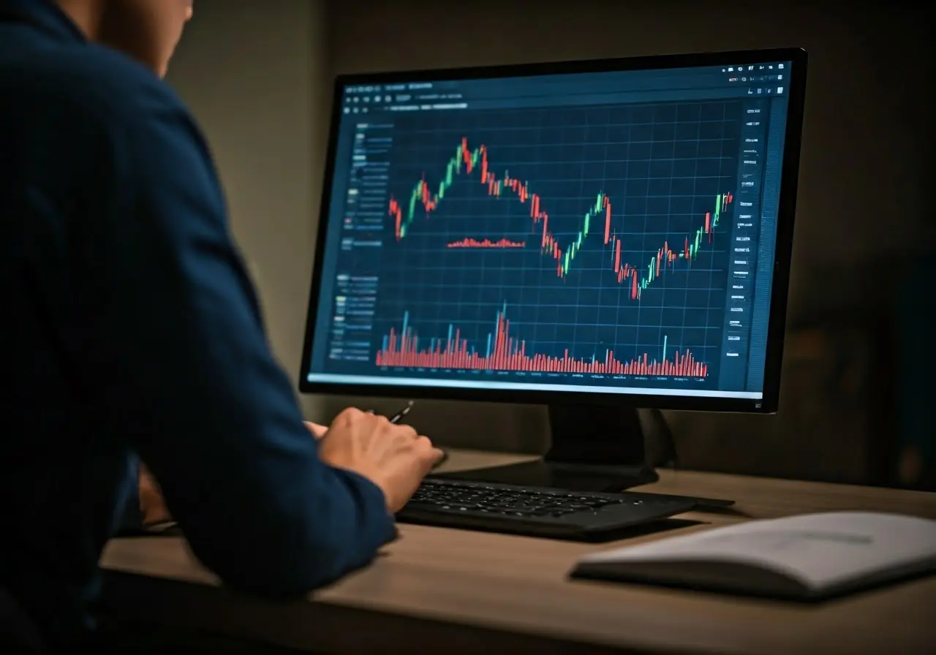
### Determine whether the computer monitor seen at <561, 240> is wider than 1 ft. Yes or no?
yes

